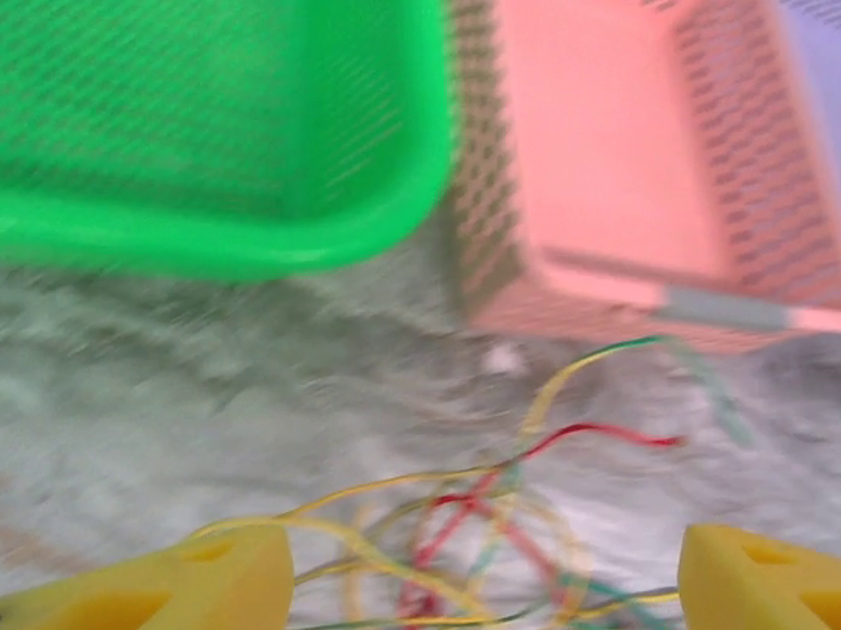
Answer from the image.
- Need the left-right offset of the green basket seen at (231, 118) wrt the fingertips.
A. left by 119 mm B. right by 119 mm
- A
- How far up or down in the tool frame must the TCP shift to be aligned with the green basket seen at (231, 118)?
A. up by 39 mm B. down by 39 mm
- A
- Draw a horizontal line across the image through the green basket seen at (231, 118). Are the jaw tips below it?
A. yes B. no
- A
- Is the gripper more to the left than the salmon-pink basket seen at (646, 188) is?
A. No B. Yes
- B
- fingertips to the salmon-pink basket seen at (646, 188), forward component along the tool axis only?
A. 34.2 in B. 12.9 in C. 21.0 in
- B
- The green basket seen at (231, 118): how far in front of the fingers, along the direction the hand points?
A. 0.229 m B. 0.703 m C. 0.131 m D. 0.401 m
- A
